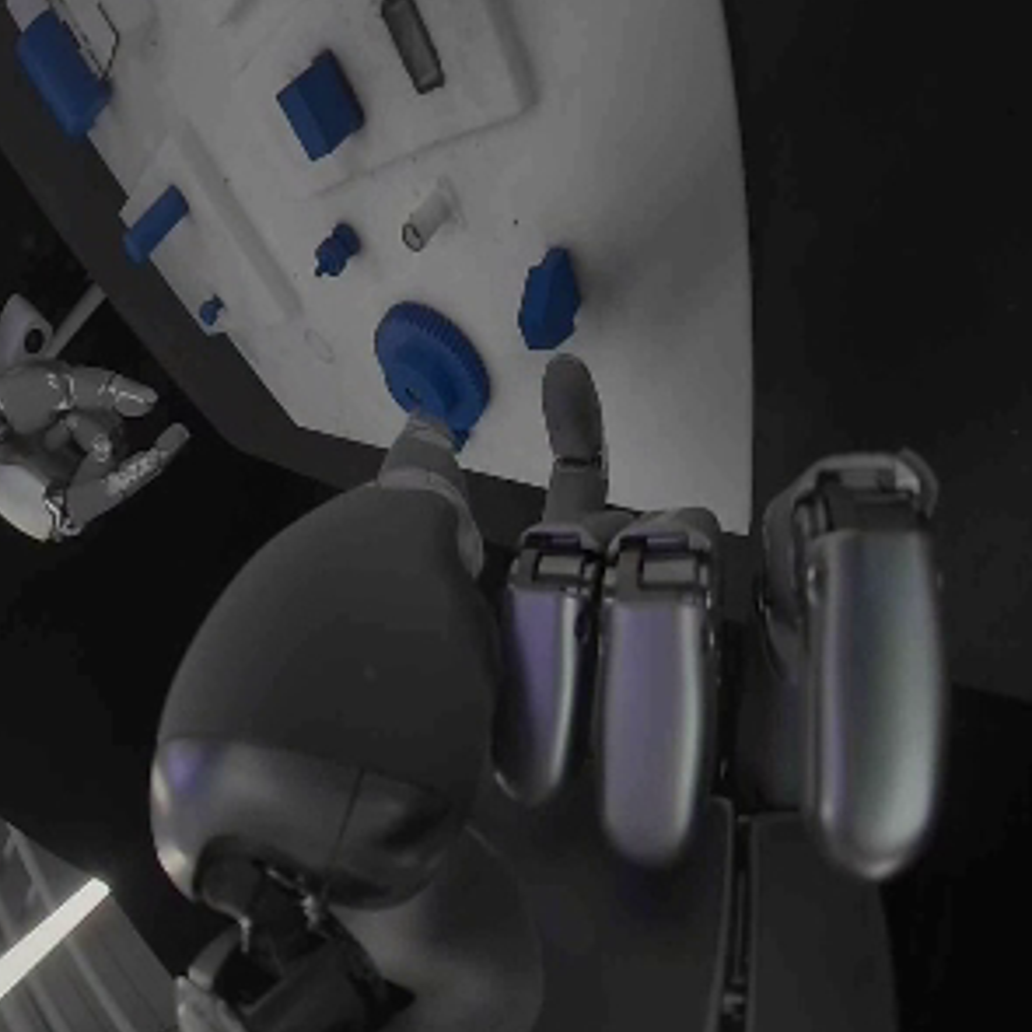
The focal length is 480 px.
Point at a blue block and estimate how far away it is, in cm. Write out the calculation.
Pixel: (320, 106)
Edge pixels: (304, 73), (338, 142)
Size in pixels = sqrt((338 - 304)^2 + (142 - 73)^2) = 77 px
Real size: about 2.0 cm
Distance = focal length * real size / size in pixels = 480 * 2.0 / 77 = 12.5 cm
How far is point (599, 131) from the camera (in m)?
0.109
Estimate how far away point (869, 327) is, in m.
0.106
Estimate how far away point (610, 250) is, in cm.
13.2
